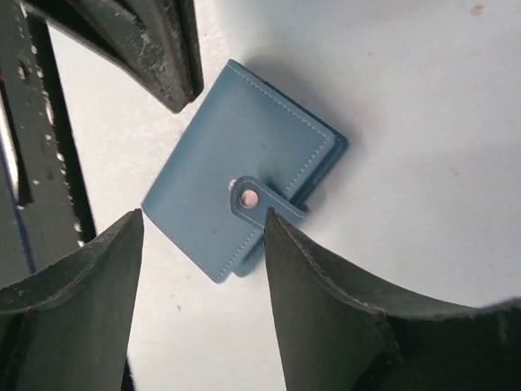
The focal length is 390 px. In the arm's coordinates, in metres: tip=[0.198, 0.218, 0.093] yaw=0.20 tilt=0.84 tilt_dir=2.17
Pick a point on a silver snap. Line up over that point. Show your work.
Silver snap: at (249, 198)
Going straight down, the gripper lands at: (248, 194)
Error right in the image ≈ 0.001 m
Error up in the image ≈ -0.002 m
Image right, in the arm's axes = (cos(yaw), sin(yaw)) = (cos(0.20), sin(0.20)) = (0.980, 0.199)
Image up, in the arm's axes = (-sin(yaw), cos(yaw)) = (-0.199, 0.980)
Move = error right × image right + error up × image up = 0.001 × (0.980, 0.199) + (-0.002) × (-0.199, 0.980) = (0.001, -0.002) m
Goal = tip + move = (0.198, 0.218) + (0.001, -0.002) = (0.199, 0.216) m
Distance to move = √(0.001² + (-0.002)²) = 0.002 m
Lined up before moving (within 0.02 m)? 0.002 < 0.02, so yes
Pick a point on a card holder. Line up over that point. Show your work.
Card holder: at (257, 153)
Going straight down, the gripper lands at: (248, 194)
Error right in the image ≈ 0.002 m
Error up in the image ≈ 0.021 m
Image right, in the arm's axes = (cos(yaw), sin(yaw)) = (cos(0.20), sin(0.20)) = (0.980, 0.199)
Image up, in the arm's axes = (-sin(yaw), cos(yaw)) = (-0.199, 0.980)
Move = error right × image right + error up × image up = 0.002 × (0.980, 0.199) + 0.021 × (-0.199, 0.980) = (-0.002, 0.021) m
Goal = tip + move = (0.198, 0.218) + (-0.002, 0.021) = (0.196, 0.239) m
Distance to move = √((-0.002)² + 0.021²) = 0.021 m
Lined up before moving (within 0.02 m)? 0.021 ≥ 0.02, so no
